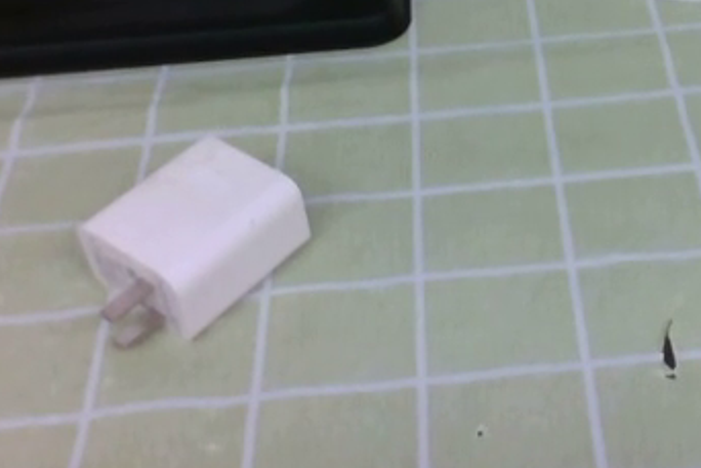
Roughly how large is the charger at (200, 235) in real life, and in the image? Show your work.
Real size ≈ 6.6 cm
Edges: (104, 304), (286, 174)
Size in the image = √((286 - 104)² + (304 - 174)²) = 224 px
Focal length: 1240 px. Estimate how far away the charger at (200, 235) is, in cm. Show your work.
Distance = focal length · real size / size in the image = 1240 · 6.6 / 224 = 36.5 cm
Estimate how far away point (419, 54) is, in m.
0.48
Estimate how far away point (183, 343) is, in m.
0.38
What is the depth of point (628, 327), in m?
0.38
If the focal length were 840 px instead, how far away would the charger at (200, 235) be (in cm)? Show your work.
Distance = focal length · real size / size in the image = 840 · 6.6 / 224 = 24.8 cm
